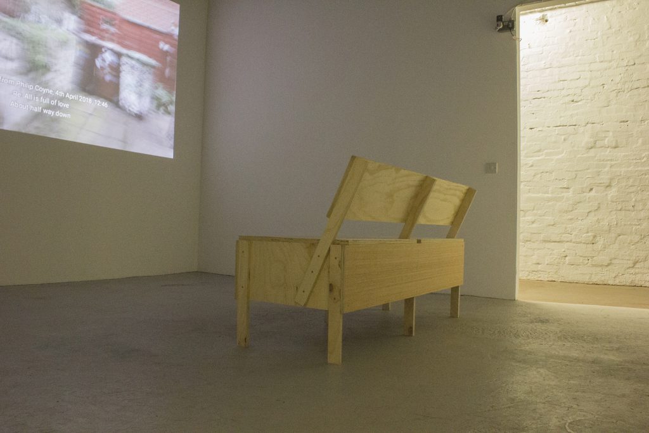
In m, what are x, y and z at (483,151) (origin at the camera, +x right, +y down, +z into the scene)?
(1.38, -0.57, 4.38)

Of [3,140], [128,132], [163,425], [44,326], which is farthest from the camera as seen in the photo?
[128,132]

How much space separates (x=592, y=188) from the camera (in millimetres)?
5574

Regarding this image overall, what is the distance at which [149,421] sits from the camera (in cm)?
131

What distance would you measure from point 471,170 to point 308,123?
5.82ft

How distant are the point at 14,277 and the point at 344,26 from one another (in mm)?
3800

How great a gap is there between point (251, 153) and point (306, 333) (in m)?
3.43

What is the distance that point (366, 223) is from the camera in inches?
193

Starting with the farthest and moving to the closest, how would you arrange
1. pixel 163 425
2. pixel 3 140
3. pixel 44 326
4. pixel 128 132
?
pixel 128 132 > pixel 3 140 > pixel 44 326 > pixel 163 425

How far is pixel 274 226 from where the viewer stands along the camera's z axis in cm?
541

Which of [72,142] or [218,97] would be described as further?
[218,97]

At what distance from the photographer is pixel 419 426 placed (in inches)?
51.4

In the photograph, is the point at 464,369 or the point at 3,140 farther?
the point at 3,140

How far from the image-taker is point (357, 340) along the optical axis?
240 cm

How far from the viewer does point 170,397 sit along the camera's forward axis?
4.93 feet

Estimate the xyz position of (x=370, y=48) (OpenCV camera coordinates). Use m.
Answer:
(0.45, -1.65, 4.95)

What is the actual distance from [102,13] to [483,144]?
3.77 m

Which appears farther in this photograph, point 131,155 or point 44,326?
point 131,155

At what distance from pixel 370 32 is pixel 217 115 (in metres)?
2.07

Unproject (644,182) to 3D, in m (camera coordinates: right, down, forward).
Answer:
(3.40, -0.36, 5.36)

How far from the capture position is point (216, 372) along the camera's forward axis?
178cm

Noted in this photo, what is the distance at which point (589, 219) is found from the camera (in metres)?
5.58

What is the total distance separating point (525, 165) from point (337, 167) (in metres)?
2.36
